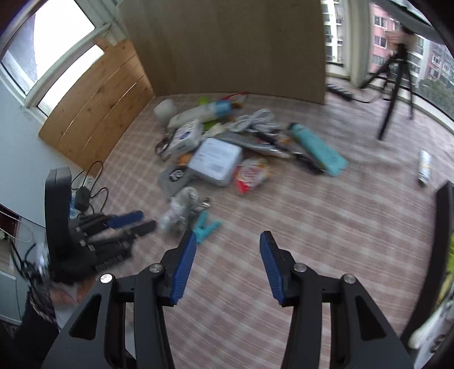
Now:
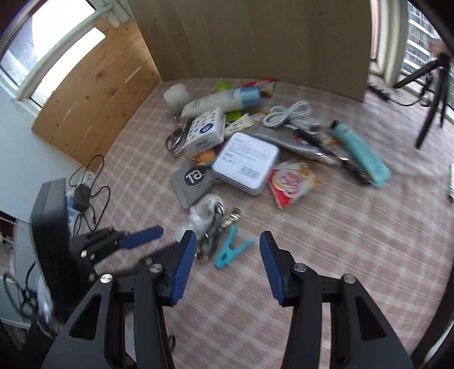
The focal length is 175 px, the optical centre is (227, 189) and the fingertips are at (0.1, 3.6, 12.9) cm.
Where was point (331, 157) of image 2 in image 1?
[285, 152]
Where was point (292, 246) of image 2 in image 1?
[252, 226]
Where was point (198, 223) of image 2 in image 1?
[176, 209]
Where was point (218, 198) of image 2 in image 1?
[191, 188]
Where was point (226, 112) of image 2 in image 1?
[204, 122]
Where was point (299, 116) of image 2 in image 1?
[261, 122]
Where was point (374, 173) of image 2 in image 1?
[327, 163]
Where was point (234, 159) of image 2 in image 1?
[205, 158]
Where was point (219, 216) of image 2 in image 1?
[192, 202]
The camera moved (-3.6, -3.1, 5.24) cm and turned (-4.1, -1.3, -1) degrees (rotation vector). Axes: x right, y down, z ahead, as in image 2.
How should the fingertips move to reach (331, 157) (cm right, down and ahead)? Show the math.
In image 1: (285, 152)
Lens distortion: too large to triangulate
Depth ≈ 18.5 cm
Right of the camera ≈ 12.7 cm
Down from the camera ≈ -3.9 cm
Offset = (right, down, depth) - fingertips = (12.7, -3.9, 18.5) - (0.1, 3.6, 12.9) = (12.6, -7.5, 5.6) cm
Would the fingertips close on that exact spot? no
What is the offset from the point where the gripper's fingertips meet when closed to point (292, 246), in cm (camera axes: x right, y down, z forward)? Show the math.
In image 1: (252, 226)
Lens distortion: too large to triangulate
Depth ≈ 18.3 cm
Right of the camera ≈ 7.4 cm
Down from the camera ≈ 6.5 cm
Offset = (right, down, depth) - fingertips = (7.4, 6.5, 18.3) - (0.1, 3.6, 12.9) = (7.3, 2.9, 5.4) cm
Would the fingertips close on that exact spot? no
